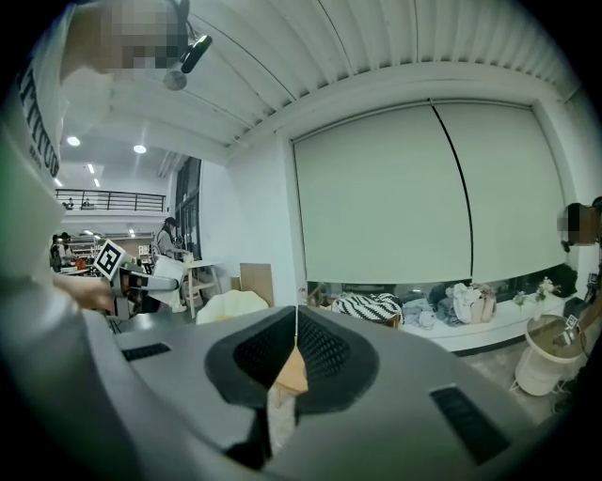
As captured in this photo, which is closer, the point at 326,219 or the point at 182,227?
the point at 326,219

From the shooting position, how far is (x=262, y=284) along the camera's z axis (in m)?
1.795

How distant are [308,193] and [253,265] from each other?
1.201 metres

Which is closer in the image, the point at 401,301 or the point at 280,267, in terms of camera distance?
the point at 401,301

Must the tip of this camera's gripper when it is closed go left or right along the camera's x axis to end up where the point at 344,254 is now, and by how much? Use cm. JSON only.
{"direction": "right", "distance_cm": 48.7}

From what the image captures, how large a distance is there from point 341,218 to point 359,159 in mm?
665

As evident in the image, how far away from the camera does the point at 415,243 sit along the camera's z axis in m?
1.095

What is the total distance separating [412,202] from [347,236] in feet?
2.344

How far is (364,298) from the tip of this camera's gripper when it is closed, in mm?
1252

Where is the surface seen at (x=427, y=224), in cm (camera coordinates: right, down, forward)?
(116.6, -13.6, 103.0)

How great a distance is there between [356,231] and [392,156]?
2.795 ft

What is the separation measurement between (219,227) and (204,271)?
83.8 centimetres

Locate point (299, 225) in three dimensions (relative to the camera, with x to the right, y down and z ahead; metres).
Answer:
(0.004, -0.158, 1.696)

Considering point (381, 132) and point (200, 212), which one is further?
point (200, 212)

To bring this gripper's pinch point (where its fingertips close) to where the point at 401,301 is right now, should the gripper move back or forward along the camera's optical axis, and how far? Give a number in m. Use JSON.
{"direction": "forward", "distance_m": 0.848}

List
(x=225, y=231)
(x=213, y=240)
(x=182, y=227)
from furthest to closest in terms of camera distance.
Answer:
(x=182, y=227) → (x=213, y=240) → (x=225, y=231)

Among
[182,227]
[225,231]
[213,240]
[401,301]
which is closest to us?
[401,301]

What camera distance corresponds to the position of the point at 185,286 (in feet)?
6.278

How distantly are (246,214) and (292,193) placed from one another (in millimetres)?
751

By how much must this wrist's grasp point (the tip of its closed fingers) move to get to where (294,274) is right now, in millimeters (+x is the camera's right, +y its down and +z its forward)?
(-41, 345, 1441)

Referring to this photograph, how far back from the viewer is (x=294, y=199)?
1.669m

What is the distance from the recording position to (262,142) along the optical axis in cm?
175.0

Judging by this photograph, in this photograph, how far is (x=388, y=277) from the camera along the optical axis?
4.015ft

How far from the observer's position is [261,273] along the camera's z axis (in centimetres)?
181.0

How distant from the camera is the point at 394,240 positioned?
3.915 feet

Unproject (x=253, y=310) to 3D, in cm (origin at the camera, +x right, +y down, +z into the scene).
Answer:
(-57.5, 90.3, 163.5)

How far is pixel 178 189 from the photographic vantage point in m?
4.585
